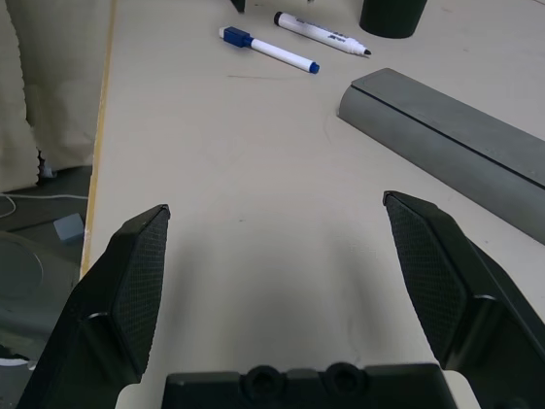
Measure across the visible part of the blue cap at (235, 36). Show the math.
Real size: about 2.7 cm
Opposite edges: (223, 32), (251, 42)
Size in the image = sqrt((251 - 223)^2 + (42 - 32)^2) = 30 px
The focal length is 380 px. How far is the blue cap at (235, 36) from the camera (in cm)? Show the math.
Distance from the camera = focal length * real size / size in the image = 380 * 2.7 / 30 = 34.2 cm
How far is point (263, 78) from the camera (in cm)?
32.6
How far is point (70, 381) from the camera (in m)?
0.071
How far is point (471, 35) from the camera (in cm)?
42.9
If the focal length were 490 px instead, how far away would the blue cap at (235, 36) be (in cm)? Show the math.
Distance from the camera = focal length * real size / size in the image = 490 * 2.7 / 30 = 44.1 cm
